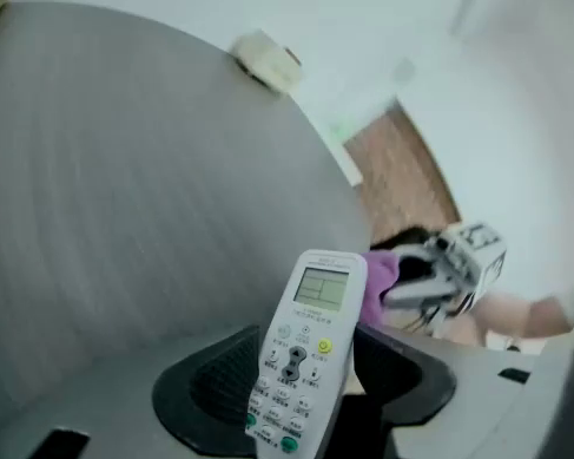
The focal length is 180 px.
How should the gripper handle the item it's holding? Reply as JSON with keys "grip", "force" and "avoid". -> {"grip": "by the long side edges", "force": "light but firm", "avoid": "pressing the buttons or screen"}
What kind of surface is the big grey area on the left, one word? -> Table
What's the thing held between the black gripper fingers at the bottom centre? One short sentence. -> It's a white remote control with a small screen and buttons.
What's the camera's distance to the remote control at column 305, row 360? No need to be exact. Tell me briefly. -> In camera coordinates, the remote control at column 305, row 360 has a depth of 81 millimeters.
